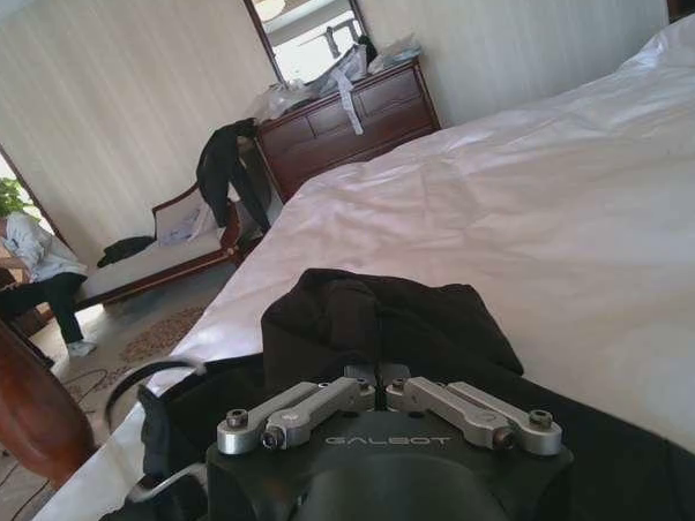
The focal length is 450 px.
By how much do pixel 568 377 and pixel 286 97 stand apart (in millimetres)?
2908

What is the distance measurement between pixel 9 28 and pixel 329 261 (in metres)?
4.037

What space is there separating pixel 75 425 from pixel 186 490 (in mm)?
435

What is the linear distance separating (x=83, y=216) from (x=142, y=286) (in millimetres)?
1215

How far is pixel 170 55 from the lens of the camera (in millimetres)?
3342

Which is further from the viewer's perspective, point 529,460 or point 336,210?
point 336,210

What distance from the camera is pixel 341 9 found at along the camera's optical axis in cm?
306.7

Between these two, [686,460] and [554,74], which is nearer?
[686,460]

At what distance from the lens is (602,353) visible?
0.338 metres

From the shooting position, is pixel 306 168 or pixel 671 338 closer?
pixel 671 338

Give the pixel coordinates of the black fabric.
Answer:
[379,323]

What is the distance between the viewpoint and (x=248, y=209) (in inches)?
111.40

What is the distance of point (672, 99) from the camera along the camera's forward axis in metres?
0.814

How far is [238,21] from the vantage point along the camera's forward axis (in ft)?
10.506

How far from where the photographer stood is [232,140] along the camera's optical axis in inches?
108.00

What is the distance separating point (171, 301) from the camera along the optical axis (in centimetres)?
336.8

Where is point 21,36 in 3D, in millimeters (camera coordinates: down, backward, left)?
(-1685, -3407, 2445)

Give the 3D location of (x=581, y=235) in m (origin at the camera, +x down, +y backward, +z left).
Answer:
(-0.027, -0.491, -0.256)
